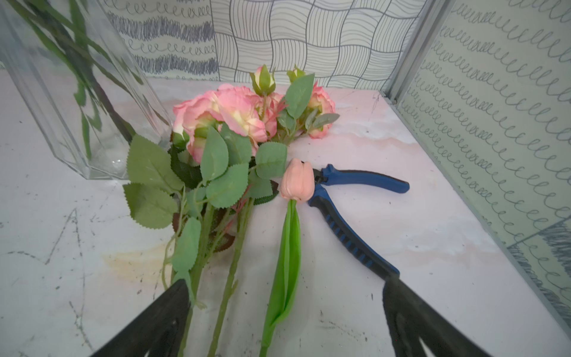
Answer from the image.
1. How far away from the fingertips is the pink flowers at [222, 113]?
I'd put it at 0.136 meters.
